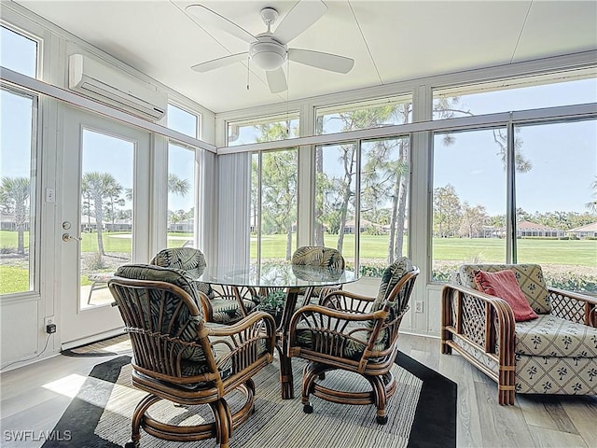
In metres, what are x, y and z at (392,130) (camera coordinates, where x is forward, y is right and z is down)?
(3.57, 0.99, -0.99)

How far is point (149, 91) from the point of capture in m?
3.51

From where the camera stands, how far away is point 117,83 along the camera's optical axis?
10.3 ft

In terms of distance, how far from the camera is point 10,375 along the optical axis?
8.02 ft

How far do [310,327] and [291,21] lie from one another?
1856 millimetres

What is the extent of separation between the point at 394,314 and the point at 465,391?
3.27ft

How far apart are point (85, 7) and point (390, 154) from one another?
3.04 meters

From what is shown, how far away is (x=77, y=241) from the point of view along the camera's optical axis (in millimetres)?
3082

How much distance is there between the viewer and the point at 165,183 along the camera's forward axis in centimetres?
399

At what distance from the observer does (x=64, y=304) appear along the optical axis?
296cm

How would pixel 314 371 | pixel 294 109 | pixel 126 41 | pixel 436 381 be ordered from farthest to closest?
1. pixel 294 109
2. pixel 126 41
3. pixel 436 381
4. pixel 314 371

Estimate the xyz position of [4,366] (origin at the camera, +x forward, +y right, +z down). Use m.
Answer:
(2.53, -2.20, 1.06)

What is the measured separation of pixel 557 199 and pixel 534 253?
54 cm

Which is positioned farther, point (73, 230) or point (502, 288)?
point (73, 230)

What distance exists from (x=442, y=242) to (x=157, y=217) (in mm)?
3168

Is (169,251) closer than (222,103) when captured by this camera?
Yes

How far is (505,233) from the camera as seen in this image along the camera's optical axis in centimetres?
336

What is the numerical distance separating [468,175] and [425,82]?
1.10 metres

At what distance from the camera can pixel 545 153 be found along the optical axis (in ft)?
10.6

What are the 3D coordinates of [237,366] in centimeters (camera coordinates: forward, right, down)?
(163, -29, 69)

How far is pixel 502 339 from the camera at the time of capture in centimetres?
213

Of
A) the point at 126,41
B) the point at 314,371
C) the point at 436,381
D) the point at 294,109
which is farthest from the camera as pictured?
the point at 294,109

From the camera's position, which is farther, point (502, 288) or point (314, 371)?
point (502, 288)
